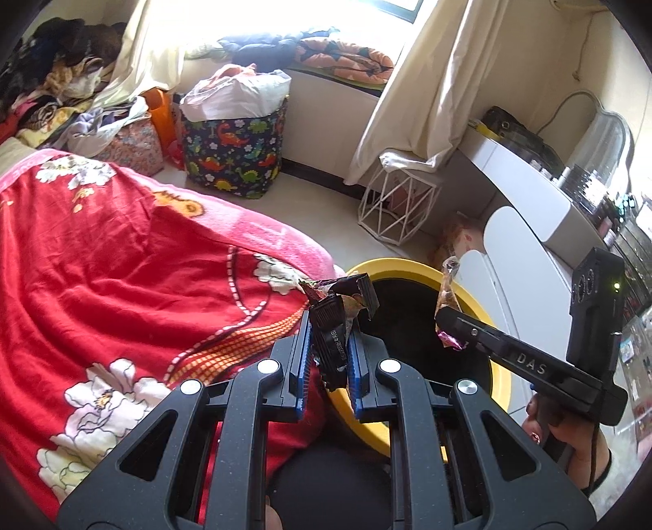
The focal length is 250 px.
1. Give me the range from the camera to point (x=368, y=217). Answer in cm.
138.6cm
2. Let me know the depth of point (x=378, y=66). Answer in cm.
101.5cm
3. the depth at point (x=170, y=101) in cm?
110.0cm
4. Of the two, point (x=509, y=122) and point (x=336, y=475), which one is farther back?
Point (x=509, y=122)
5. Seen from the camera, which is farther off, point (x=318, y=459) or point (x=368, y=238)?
Point (x=368, y=238)
